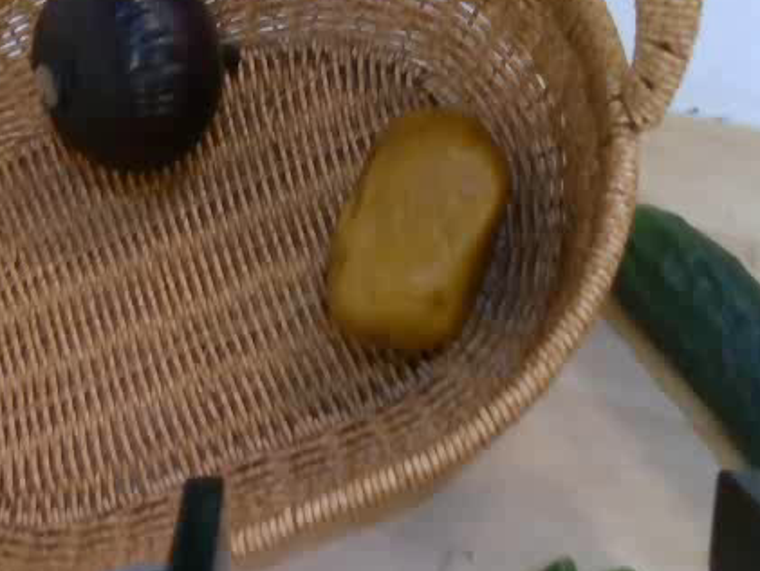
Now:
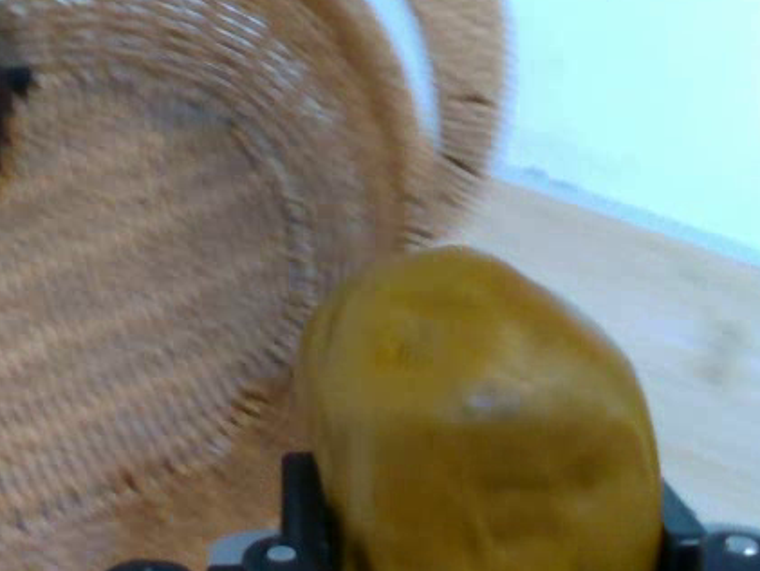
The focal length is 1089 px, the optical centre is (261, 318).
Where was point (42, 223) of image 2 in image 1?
[248, 177]
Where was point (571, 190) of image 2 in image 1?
[743, 127]
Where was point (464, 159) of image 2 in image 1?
[663, 45]
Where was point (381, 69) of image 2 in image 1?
out of view
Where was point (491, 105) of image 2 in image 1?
out of view
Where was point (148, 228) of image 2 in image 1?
[345, 176]
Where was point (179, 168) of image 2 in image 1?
[371, 122]
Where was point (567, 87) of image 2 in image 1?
[731, 38]
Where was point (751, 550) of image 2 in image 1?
out of view
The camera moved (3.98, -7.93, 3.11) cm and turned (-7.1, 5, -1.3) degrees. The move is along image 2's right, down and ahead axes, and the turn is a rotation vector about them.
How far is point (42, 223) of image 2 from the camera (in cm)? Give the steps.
In image 1: (248, 177)
Lens distortion: small
Without the rotation = (248, 177) rotated by (7.1, -5, 1.3) degrees = (156, 34)
Parallax in y = 34 - 223 = -189 px
Pixels from centre = 34 - 318 = -284 px
Depth = (focal length * move down - pixels from centre * move ahead) / parallax = (1089 * (-7.93) - (-284) * 3.11) / (-189) = (-8635.77 - (-883.24)) / (-189) = -7752.53 / (-189) = 41.0 cm
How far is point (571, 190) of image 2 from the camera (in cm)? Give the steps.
In image 1: (743, 127)
Lens distortion: small
Without the rotation = (743, 127) rotated by (7.1, -5, 1.3) degrees = (651, 3)
Parallax in y = 3 - 190 = -187 px
Pixels from centre = 3 - 318 = -315 px
Depth = (focal length * move down - pixels from centre * move ahead) / parallax = (1089 * (-7.93) - (-315) * 3.11) / (-187) = (-8635.77 - (-979.65)) / (-187) = -7656.12 / (-187) = 40.9 cm
